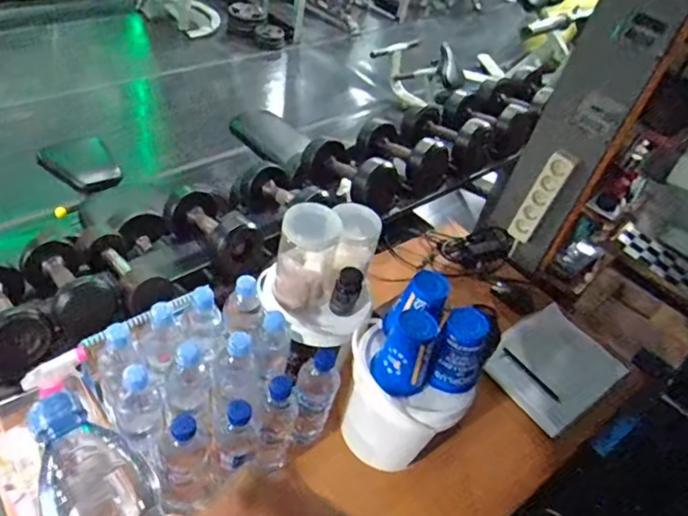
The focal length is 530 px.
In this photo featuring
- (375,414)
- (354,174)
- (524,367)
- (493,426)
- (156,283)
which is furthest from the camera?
(354,174)

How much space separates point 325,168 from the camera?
154.3 cm

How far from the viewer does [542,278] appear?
5.166ft

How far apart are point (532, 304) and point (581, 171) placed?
1.254 ft

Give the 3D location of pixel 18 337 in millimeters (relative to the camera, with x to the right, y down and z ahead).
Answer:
(-537, 131, 832)

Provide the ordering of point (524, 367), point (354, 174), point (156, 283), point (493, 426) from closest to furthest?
point (156, 283), point (493, 426), point (524, 367), point (354, 174)

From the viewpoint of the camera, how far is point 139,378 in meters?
0.688

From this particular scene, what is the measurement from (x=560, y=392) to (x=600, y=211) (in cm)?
50.9

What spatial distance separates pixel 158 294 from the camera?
98.0 centimetres

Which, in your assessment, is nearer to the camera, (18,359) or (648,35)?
(18,359)

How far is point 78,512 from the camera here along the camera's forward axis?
294 mm

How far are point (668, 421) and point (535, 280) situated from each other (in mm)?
503

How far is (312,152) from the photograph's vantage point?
58.66 inches

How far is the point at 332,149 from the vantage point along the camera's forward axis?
1527 mm

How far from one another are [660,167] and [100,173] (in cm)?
217.2

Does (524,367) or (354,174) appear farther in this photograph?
(354,174)

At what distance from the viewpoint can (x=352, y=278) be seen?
34.93 inches

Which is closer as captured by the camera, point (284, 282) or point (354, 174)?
point (284, 282)

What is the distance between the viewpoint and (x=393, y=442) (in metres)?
0.871

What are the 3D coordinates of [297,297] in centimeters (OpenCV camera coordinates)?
(-7.8, 6.5, 87.4)

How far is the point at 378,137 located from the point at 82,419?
4.733 feet

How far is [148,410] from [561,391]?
89.7 centimetres

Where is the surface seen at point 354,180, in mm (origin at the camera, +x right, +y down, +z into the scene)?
(26, -210, 1417)
